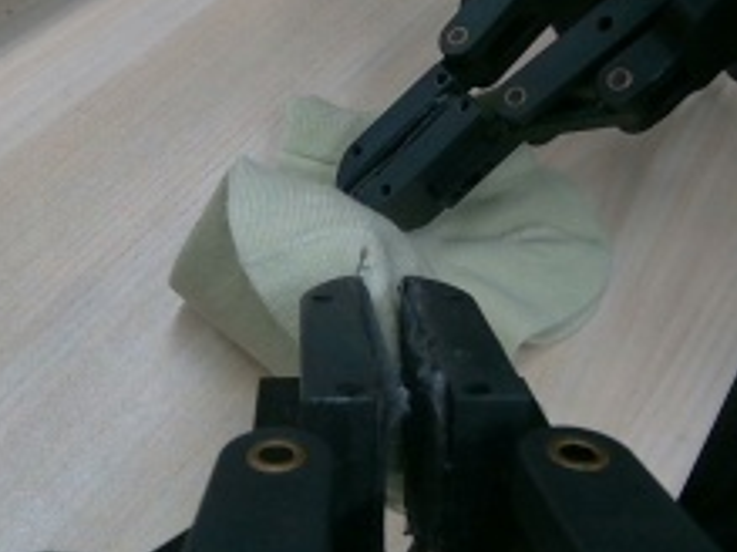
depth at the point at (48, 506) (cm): 15.2
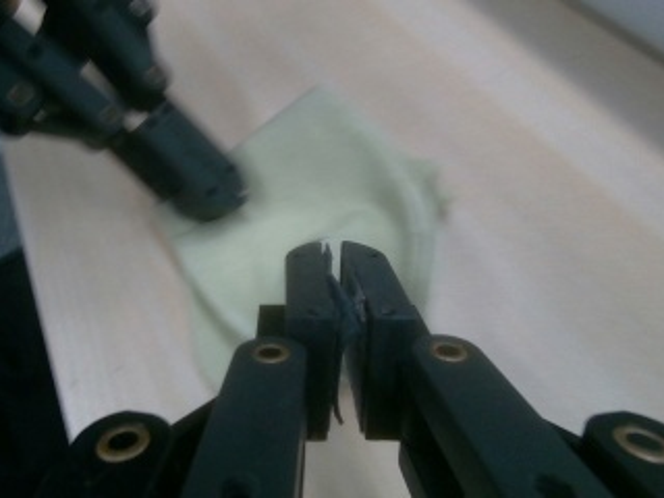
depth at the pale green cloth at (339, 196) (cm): 16.1
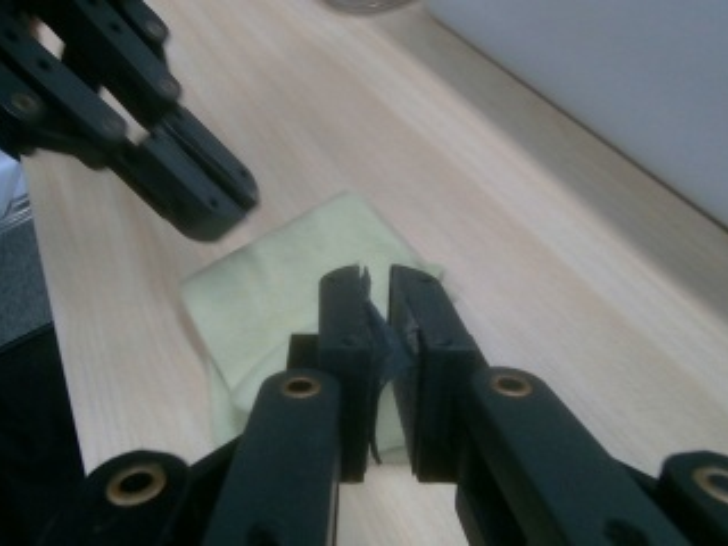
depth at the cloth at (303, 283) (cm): 19.9
